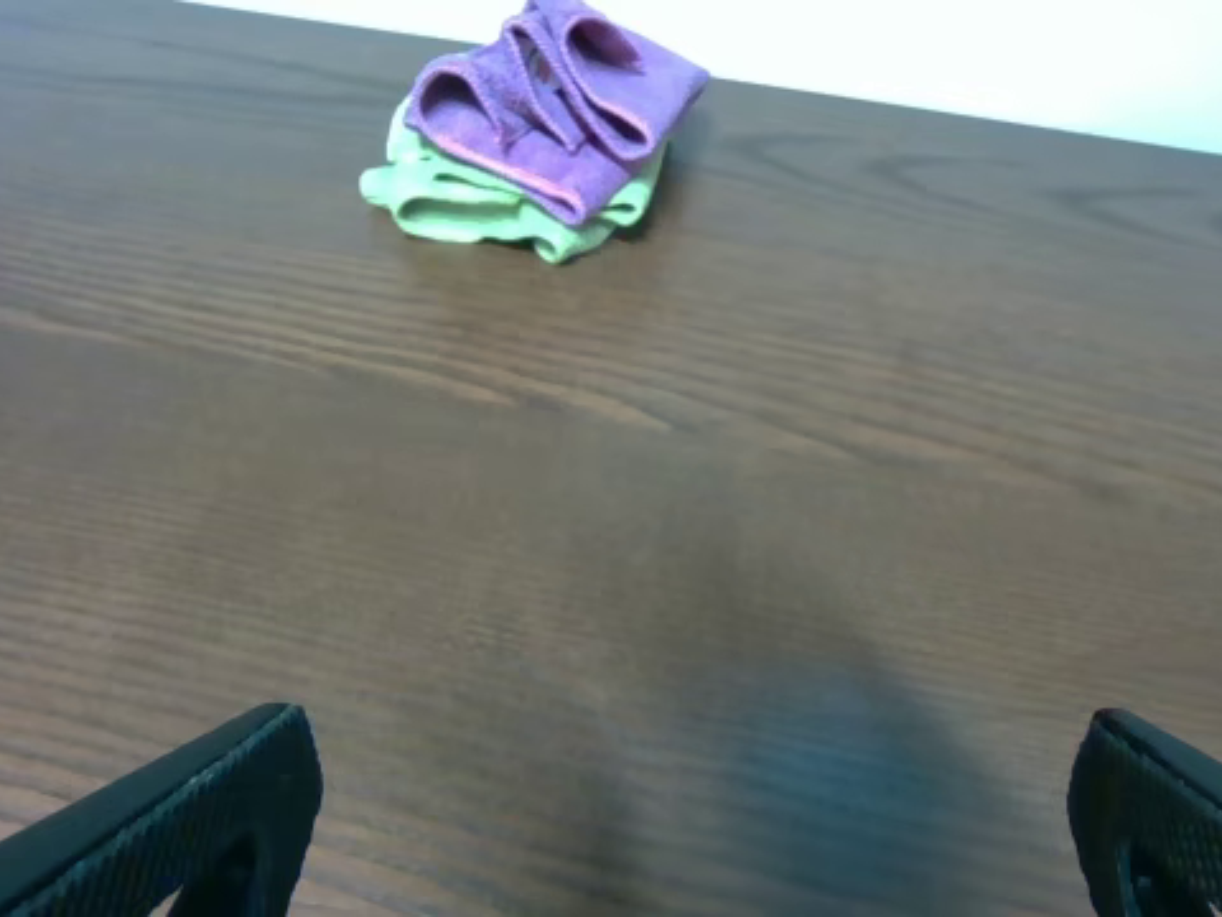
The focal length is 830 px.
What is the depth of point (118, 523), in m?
0.27
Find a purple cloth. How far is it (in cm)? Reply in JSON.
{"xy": [556, 105], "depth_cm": 36.3}
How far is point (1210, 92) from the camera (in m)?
0.55
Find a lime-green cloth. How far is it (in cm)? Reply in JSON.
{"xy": [454, 205], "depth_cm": 37.8}
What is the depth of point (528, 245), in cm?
39.9
